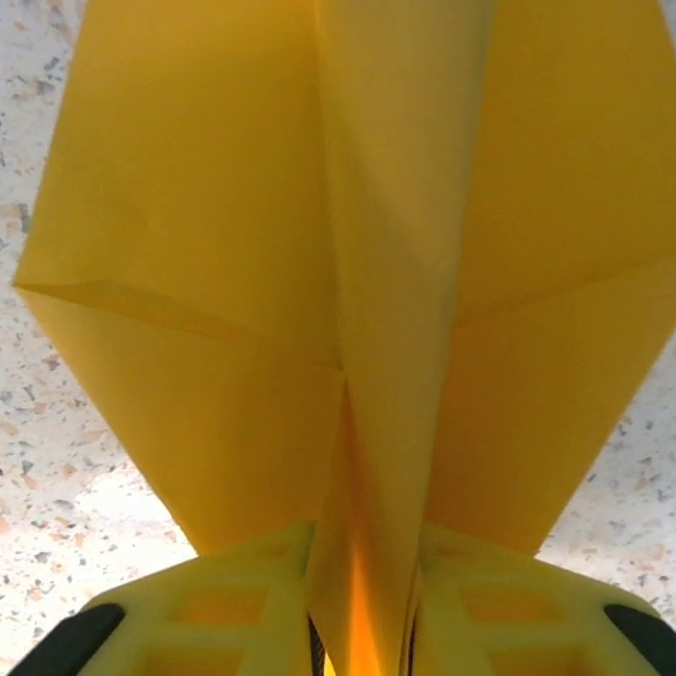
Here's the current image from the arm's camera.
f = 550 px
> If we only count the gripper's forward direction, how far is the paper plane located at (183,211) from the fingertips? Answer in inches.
1 inch forward.
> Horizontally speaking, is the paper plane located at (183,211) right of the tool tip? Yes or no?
no
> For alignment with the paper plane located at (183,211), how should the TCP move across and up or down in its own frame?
It's 3.0 cm left and 5.1 cm up in the gripper's frame.
